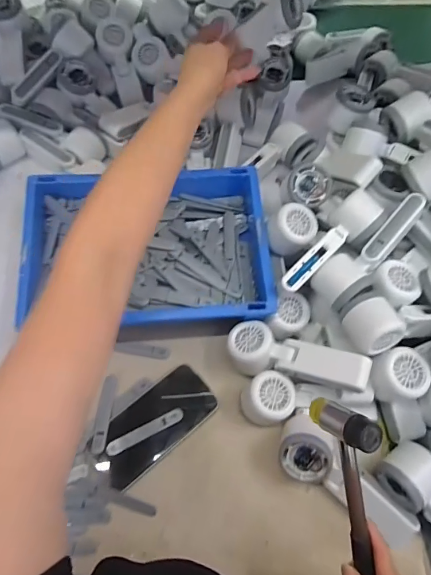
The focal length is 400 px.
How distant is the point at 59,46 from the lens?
624 mm

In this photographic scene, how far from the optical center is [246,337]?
494mm

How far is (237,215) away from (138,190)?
0.23 meters

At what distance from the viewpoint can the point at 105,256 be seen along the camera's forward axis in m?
0.34

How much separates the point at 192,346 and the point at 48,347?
26.8cm

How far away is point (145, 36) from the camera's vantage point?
0.67m

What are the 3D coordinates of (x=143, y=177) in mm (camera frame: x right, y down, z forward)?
(-67, -102, 370)

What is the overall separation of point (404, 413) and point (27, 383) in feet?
1.39

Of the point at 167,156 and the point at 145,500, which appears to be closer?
the point at 167,156

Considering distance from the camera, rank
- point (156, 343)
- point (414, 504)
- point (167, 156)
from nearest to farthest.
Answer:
1. point (167, 156)
2. point (414, 504)
3. point (156, 343)

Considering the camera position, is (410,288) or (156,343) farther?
(156,343)

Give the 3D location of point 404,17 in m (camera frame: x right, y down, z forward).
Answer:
(0.489, -0.698, 1.040)

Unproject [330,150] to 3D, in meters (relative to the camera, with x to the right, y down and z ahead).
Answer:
(0.171, -0.203, 0.593)

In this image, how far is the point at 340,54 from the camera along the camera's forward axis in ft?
2.50

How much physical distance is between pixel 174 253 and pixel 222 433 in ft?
0.77

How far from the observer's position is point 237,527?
1.484 ft

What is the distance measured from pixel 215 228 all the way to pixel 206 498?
34.6 cm

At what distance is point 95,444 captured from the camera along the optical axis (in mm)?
468

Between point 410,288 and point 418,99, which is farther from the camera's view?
point 418,99

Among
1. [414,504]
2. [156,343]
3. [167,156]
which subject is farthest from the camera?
[156,343]

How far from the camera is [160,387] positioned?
506 mm

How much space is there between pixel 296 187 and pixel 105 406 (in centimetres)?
37.4

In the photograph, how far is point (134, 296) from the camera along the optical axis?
48.5cm
